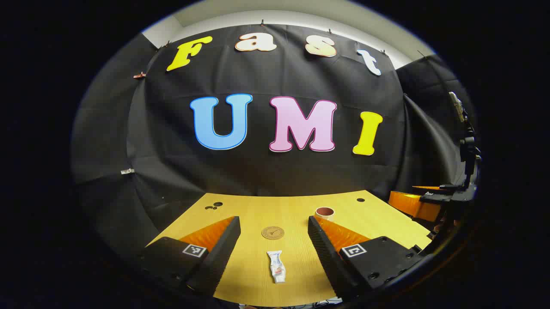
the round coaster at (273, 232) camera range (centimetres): 46.8
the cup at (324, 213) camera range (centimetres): 49.5
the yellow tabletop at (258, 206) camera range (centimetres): 68.1
